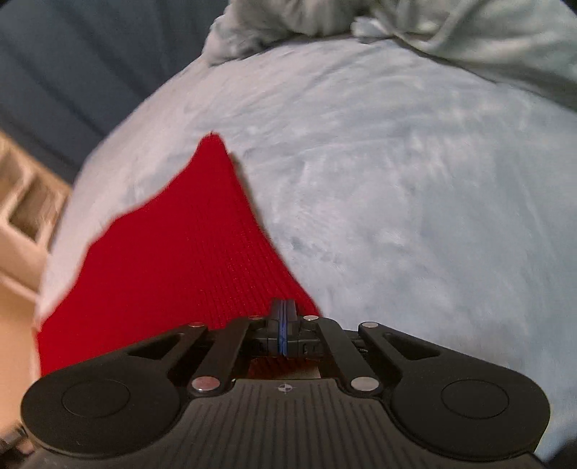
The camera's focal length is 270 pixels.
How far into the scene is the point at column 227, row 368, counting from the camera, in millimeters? 64 mm.
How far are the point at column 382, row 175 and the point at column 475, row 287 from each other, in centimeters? 11.3 cm.
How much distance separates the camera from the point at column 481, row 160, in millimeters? 165 mm.
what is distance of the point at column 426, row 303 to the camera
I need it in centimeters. 14.1 cm.
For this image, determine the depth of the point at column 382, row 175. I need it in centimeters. 20.2 cm.
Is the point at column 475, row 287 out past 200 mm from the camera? No.
